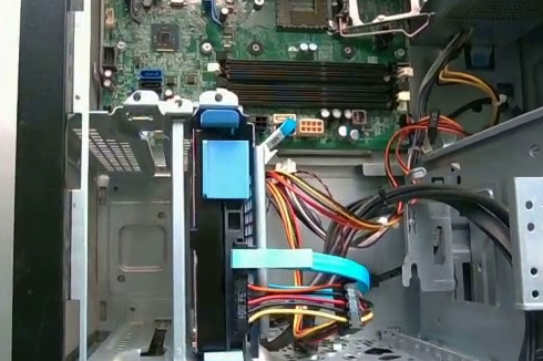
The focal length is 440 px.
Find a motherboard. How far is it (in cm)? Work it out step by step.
Location: (280, 26)
Edge pixels: (103, 48), (407, 48)
Span in the image = 407 - 103 = 304 px
Real span ≈ 24.4 cm
Distance = focal length × real span / span in the image = 440 × 24.4 / 304 = 35.3 cm
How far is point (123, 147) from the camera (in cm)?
25.4
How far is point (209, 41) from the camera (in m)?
0.347
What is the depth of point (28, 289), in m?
0.167
